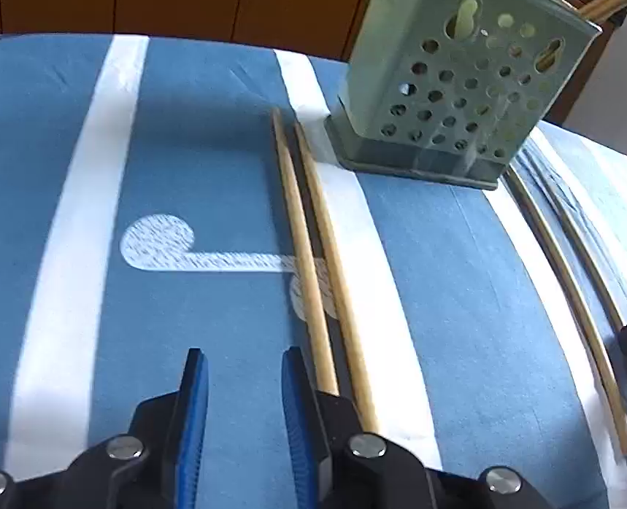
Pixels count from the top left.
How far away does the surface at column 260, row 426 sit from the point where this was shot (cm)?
The distance between the lens and the surface at column 260, row 426 is 15.0cm.
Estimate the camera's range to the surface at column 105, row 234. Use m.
Measured from the camera, the surface at column 105, row 234 is 0.182m away.
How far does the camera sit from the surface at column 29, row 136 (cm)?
Along the camera's viewing axis, the surface at column 29, row 136 is 20.6cm out.
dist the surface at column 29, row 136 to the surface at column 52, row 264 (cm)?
The surface at column 29, row 136 and the surface at column 52, row 264 sit about 9.6cm from each other.
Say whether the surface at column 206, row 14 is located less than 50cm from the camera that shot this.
No.
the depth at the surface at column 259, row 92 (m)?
The distance from the camera to the surface at column 259, row 92 is 0.297m.
